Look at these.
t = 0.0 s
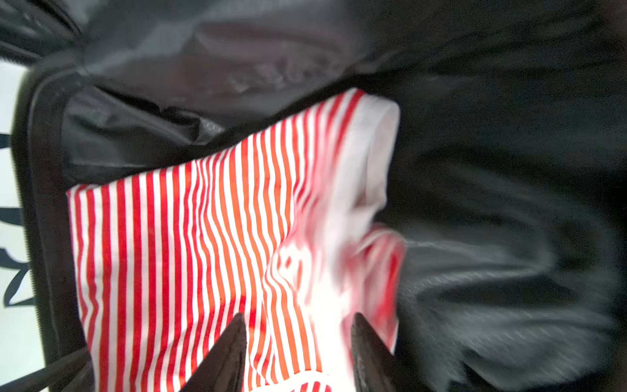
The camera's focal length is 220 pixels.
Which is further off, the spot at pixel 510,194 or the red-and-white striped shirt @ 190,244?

The red-and-white striped shirt @ 190,244

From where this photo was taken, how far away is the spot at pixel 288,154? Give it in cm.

14.0 cm

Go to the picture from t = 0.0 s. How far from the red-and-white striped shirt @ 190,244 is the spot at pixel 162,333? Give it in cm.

7.0 cm

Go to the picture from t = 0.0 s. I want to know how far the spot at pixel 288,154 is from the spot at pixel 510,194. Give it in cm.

11.7 cm

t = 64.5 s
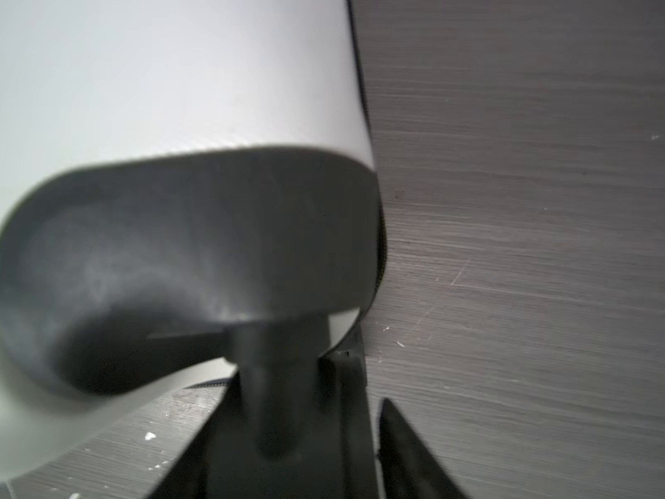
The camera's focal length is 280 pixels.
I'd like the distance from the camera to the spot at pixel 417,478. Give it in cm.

6.3 cm

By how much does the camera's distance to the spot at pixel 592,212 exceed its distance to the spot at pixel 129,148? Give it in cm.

21.4 cm

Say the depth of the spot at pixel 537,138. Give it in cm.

26.7 cm

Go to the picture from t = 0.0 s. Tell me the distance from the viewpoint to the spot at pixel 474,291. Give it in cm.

11.6 cm

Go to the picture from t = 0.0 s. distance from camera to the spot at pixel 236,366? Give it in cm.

7.6 cm

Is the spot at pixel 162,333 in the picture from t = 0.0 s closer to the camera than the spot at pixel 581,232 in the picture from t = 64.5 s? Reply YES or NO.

YES

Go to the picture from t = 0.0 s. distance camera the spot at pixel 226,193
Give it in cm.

16.8 cm

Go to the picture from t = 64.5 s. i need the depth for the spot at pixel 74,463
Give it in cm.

26.8 cm

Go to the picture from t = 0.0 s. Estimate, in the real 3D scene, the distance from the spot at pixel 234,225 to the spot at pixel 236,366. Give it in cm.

10.5 cm

